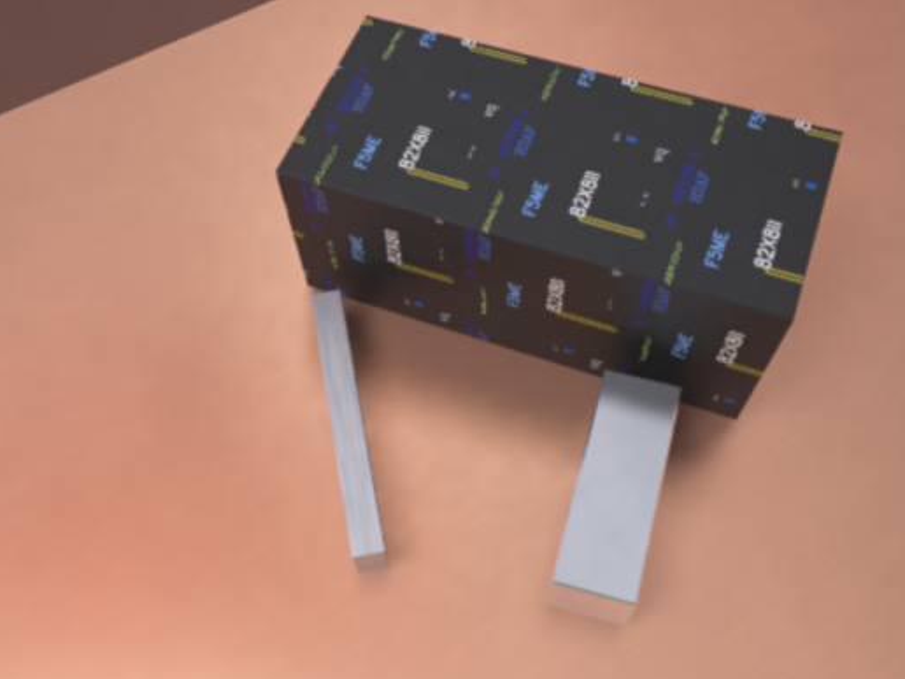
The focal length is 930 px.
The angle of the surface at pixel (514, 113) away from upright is 90 deg.
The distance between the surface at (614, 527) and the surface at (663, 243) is 10.3 cm.
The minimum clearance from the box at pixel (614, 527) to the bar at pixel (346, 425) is 6.2 cm.
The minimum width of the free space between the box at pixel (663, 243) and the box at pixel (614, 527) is 0.9 cm.
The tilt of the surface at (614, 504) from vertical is 90 deg.
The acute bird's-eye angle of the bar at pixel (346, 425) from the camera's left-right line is 79 deg.
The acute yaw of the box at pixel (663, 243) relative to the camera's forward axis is 67 deg.
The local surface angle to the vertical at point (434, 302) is 0 deg.
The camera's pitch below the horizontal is 59 deg.
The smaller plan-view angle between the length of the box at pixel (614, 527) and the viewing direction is 18 deg.
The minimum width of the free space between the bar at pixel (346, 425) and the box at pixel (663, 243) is 0.9 cm.
